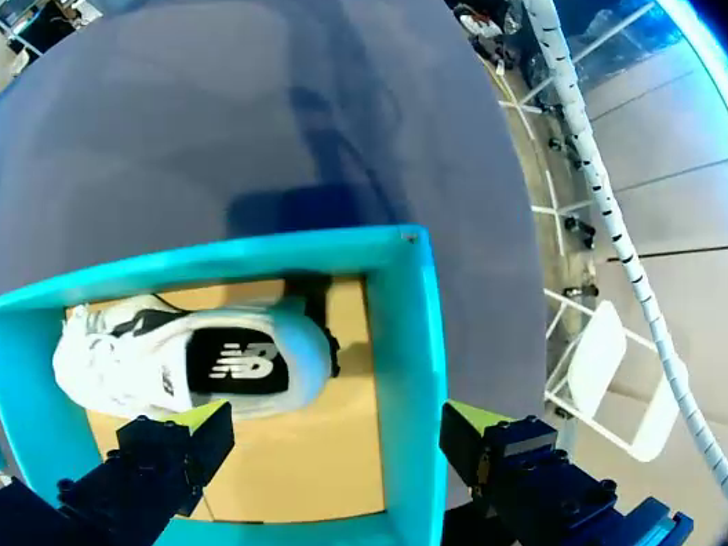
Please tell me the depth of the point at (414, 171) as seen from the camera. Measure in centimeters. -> Along the camera's viewing axis, the point at (414, 171) is 30.4 cm out.
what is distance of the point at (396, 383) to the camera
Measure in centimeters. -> Seen from the camera, the point at (396, 383) lies at a depth of 20.8 cm.
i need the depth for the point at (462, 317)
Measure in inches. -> From the viewpoint of this photo, the point at (462, 317) is 11.9 in away.
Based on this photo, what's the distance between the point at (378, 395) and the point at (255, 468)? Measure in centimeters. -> The actual distance between the point at (378, 395) and the point at (255, 468) is close to 15.4 cm.
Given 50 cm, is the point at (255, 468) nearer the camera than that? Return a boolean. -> True
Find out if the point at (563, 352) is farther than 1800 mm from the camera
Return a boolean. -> False
